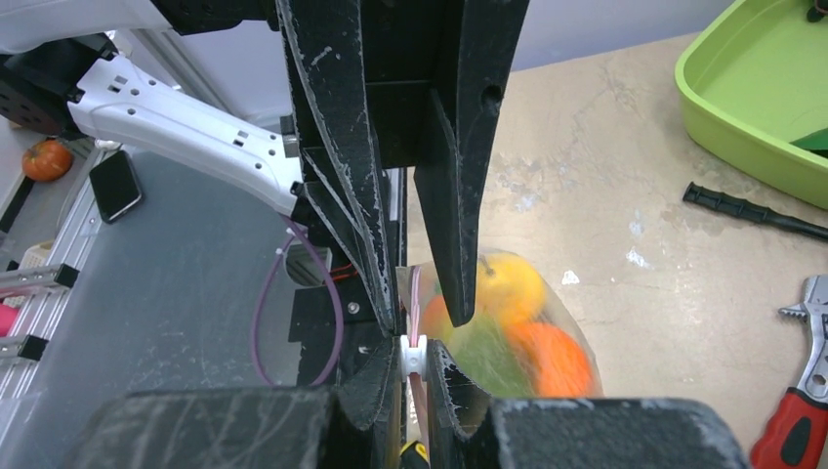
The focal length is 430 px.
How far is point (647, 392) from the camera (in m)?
0.378
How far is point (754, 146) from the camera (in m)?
0.402
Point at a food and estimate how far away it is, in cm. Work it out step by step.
Location: (47, 158)
Edge pixels: (26, 176), (64, 149)
Size in the image = √((64 − 26)² + (176 − 149)²) = 47 px
Real size ≈ 8.1 cm
Distance from the camera = focal length × real size ÷ size in the image = 430 × 8.1 ÷ 47 = 74.1 cm
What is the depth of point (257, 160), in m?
0.389
